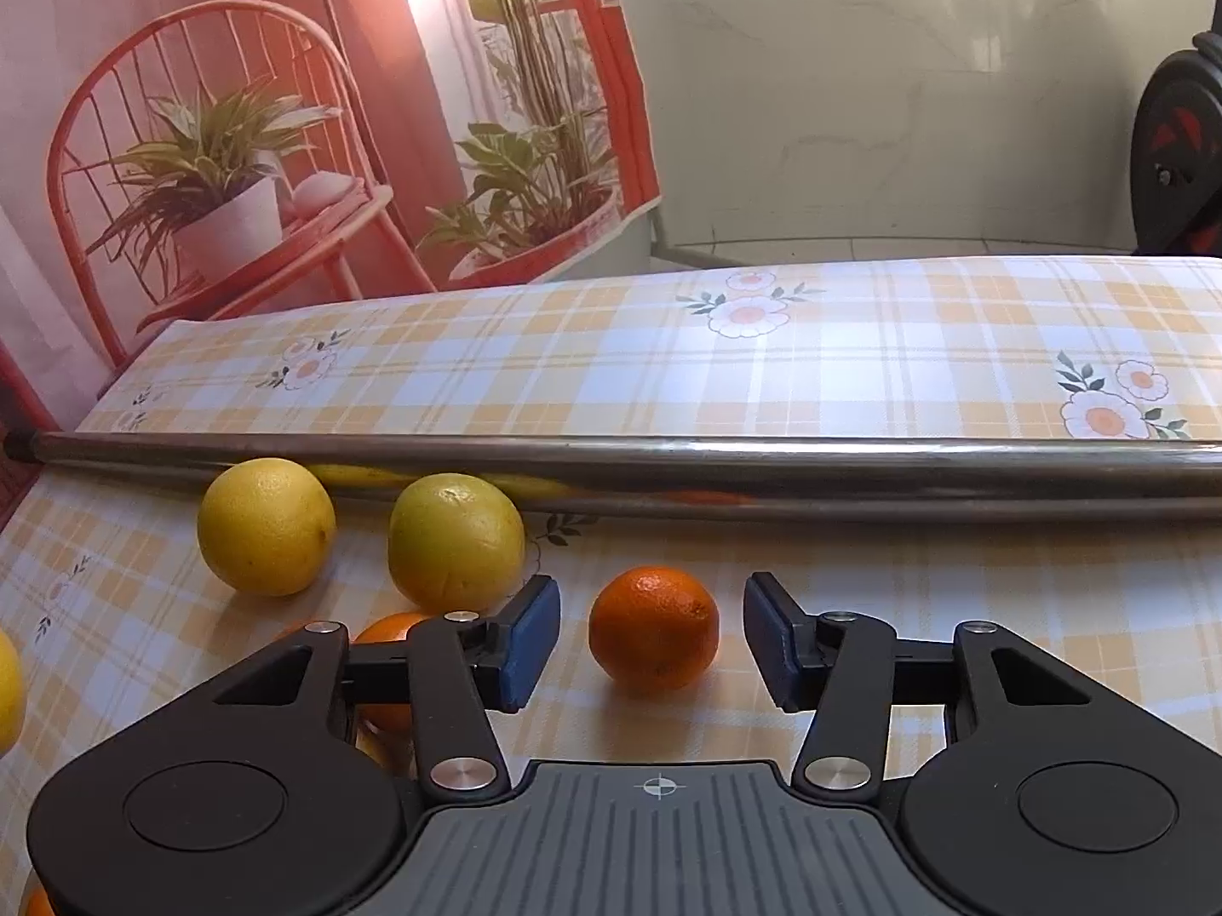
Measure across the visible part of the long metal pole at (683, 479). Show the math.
Real span ≈ 2.6 cm
Edges: (683, 438), (683, 517)
Span in the image = 517 - 438 = 79 px
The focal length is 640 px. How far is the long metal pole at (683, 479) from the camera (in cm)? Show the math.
Depth = focal length × real span / span in the image = 640 × 2.6 / 79 = 21.1 cm
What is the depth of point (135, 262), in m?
0.523
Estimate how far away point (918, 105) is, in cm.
101.4
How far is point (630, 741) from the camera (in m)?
0.164
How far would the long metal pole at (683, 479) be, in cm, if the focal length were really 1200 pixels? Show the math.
Depth = focal length × real span / span in the image = 1200 × 2.6 / 79 = 39.5 cm
